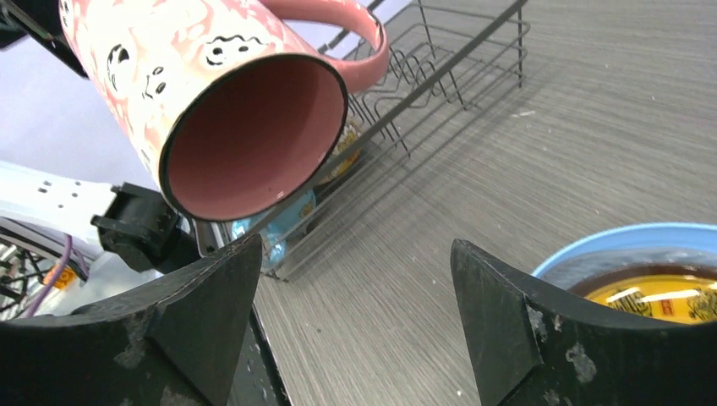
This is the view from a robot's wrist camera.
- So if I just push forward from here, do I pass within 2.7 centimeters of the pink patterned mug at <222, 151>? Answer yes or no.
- No.
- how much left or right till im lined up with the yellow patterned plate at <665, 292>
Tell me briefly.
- Around 20 centimeters to the right.
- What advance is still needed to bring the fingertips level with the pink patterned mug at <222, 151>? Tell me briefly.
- About 5 centimeters.
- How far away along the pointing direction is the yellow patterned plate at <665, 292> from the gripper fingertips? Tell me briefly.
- I'd say 2 centimeters.
